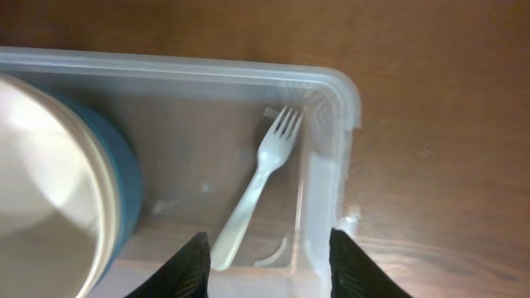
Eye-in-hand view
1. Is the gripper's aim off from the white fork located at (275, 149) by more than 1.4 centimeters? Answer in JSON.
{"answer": true}
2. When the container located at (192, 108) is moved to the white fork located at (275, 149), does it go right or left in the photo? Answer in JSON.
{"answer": "right"}
